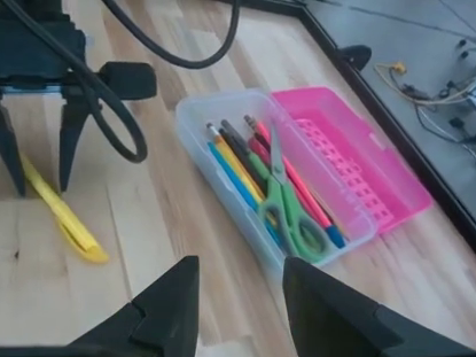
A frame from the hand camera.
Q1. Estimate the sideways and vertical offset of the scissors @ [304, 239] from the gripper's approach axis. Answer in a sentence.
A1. The in-plane displacement from the gripper axis to the scissors @ [304, 239] amounts to 83 mm to the right and 100 mm down.

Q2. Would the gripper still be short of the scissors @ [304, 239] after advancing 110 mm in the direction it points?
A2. Yes.

